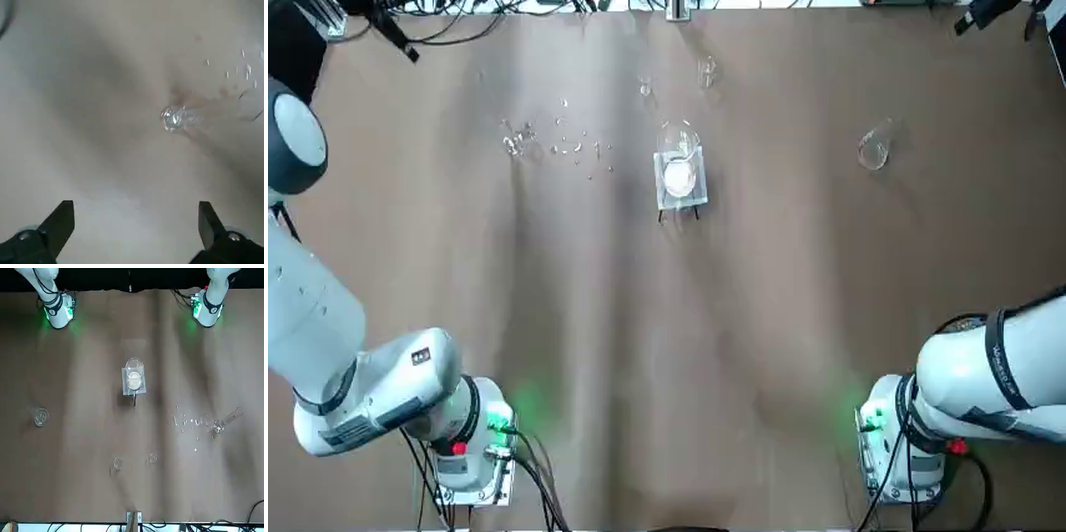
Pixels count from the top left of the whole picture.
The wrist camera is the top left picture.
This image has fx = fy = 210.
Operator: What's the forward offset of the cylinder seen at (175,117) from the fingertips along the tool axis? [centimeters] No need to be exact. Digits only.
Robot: 31
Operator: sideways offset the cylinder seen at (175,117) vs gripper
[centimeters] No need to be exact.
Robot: 6 to the right
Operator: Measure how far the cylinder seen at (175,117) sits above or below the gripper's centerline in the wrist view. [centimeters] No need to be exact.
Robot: 5 up
